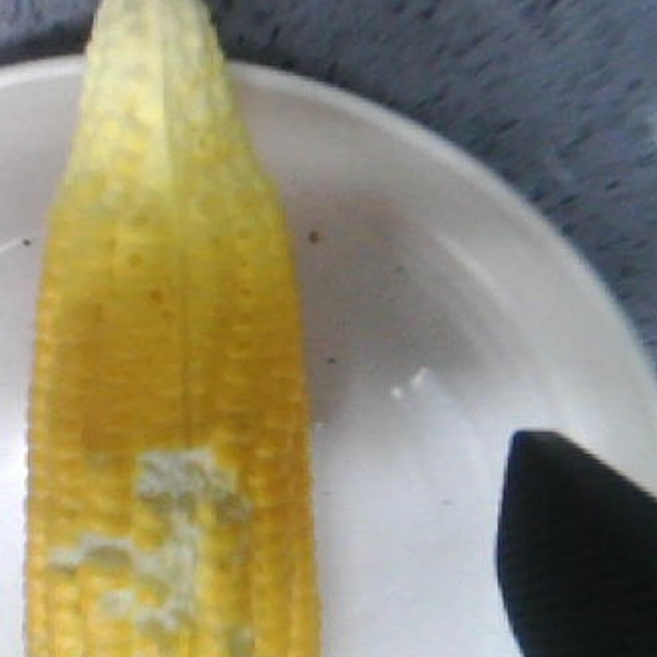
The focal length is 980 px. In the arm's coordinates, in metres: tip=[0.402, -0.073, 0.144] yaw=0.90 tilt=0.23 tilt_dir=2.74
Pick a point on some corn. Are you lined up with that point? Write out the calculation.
Corn: pixel (172, 554)
Where the gripper would land: (209, 435)
Gap right in the image ≈ -0.005 m
Gap up in the image ≈ -0.019 m
Image right, in the arm's axes = (cos(yaw), sin(yaw)) = (cos(0.90), sin(0.90)) = (0.622, 0.783)
Image up, in the arm's axes = (-sin(yaw), cos(yaw)) = (-0.783, 0.622)
Move = gap right * image right + gap up * image up = -0.005 * (0.622, 0.783) + (-0.019) * (-0.783, 0.622) = (0.012, -0.016) m
New position = tip + move = (0.402, -0.073) + (0.012, -0.016) = (0.414, -0.089) m
Distance to move = sqrt(0.012^2 + (-0.016)^2) = 0.02000 m
Lined up (within 0.02 m)? 0.02000 >= 0.02, so no
